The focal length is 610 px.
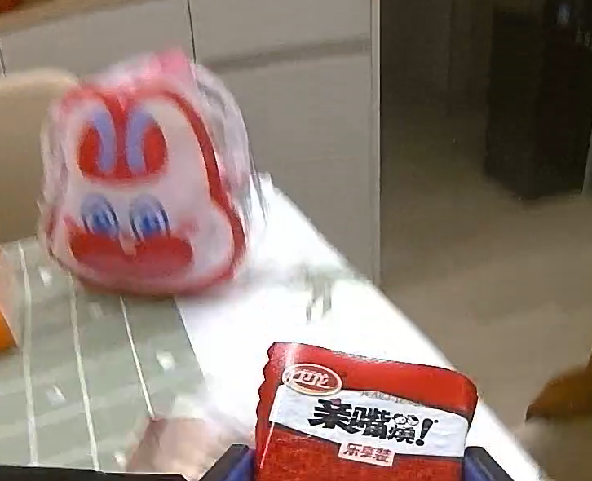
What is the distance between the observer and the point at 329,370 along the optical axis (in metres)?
0.136

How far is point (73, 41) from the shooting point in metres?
1.213

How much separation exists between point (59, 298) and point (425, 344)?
1.201 feet

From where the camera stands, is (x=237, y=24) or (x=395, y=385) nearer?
(x=395, y=385)

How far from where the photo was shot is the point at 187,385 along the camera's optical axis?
18.75 inches

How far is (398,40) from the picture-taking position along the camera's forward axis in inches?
113.75

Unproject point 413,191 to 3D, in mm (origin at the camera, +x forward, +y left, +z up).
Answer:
(2402, -466, 202)

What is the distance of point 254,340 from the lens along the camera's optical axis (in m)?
0.516

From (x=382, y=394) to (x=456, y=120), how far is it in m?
2.902

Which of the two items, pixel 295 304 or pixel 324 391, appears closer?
pixel 324 391

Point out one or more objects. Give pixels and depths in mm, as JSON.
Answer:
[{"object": "red packet", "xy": [360, 456], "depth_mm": 124}]

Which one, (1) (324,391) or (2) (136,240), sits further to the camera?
(2) (136,240)

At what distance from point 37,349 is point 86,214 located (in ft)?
0.435

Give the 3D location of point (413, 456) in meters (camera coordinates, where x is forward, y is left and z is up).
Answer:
(0.123, -0.025, -0.046)

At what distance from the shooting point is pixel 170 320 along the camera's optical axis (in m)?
0.546

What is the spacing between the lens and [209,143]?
0.518m

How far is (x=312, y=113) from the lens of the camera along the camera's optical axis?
57.13 inches

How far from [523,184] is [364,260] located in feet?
3.140
